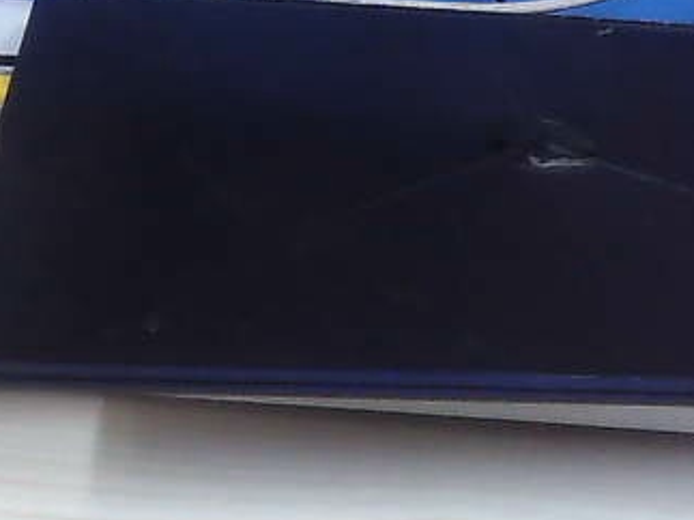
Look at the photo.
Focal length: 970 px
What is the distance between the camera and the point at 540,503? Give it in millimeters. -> 284 millimeters
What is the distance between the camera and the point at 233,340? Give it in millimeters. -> 223 millimeters
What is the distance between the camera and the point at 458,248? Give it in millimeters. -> 270 millimeters
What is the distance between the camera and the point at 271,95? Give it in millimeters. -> 341 millimeters
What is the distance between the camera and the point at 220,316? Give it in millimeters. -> 229 millimeters
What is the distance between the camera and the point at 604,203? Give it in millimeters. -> 301 millimeters
